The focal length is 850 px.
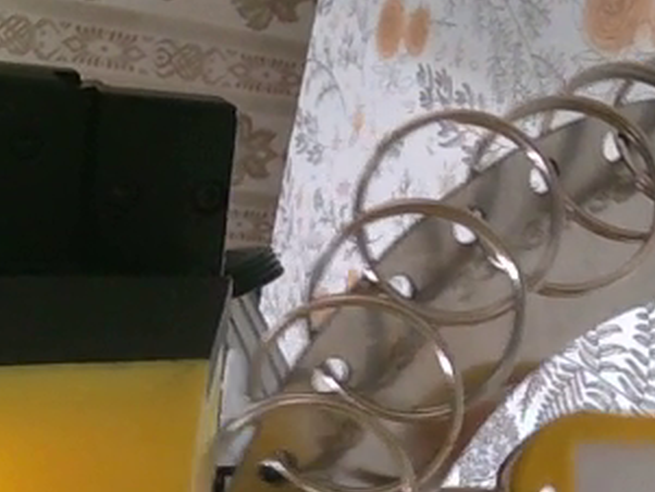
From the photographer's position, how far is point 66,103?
143mm

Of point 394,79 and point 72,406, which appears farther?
point 394,79

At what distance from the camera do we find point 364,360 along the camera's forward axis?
4.02 inches

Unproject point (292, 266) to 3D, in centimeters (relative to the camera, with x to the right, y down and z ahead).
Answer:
(-2.7, 1.7, 67.6)

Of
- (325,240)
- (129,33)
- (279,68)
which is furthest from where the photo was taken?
(279,68)

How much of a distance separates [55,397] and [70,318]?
2.0 centimetres

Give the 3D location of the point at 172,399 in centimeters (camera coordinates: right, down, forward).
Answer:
(-1.8, 1.8, 10.1)

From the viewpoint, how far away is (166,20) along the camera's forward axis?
716mm

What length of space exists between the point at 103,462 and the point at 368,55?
0.493 metres

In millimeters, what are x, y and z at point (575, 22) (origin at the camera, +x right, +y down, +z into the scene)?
(104, -93, 357)

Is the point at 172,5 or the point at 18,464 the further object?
the point at 172,5

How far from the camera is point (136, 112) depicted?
0.145 m

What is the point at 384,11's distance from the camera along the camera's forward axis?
54.4 cm

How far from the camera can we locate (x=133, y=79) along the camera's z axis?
72.6cm

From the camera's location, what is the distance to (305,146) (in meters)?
0.667

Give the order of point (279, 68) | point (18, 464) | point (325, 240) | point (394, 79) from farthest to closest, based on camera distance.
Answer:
point (279, 68)
point (325, 240)
point (394, 79)
point (18, 464)

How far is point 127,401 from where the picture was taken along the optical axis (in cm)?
9.9

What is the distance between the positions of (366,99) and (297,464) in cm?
47.8

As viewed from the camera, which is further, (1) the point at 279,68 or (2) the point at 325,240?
(1) the point at 279,68

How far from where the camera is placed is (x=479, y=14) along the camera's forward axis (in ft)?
1.417

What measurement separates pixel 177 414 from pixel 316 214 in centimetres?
53.3

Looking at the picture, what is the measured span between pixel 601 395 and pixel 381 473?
24.6 centimetres

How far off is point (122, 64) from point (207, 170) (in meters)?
0.602
